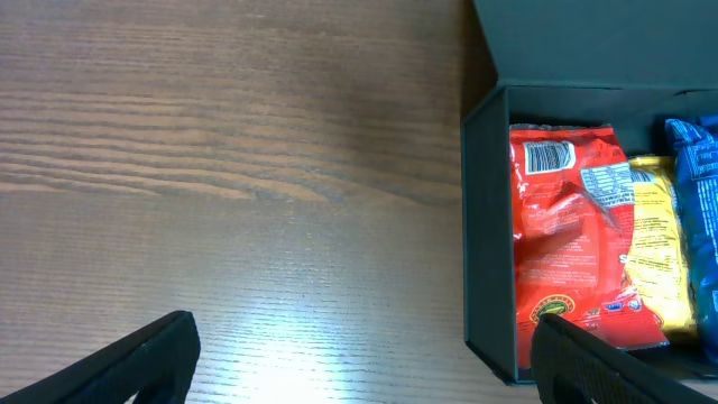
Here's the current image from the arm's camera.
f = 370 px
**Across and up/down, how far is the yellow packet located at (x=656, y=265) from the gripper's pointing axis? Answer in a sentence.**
It's 8.1 inches right and 3.0 inches down.

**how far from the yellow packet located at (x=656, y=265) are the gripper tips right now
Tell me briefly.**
approx 10.2 inches

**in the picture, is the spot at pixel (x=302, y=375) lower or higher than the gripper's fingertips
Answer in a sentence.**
In the picture, the spot at pixel (x=302, y=375) appears lower than the gripper's fingertips.

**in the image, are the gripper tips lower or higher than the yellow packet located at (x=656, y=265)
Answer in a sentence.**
The gripper tips are lower in the image.

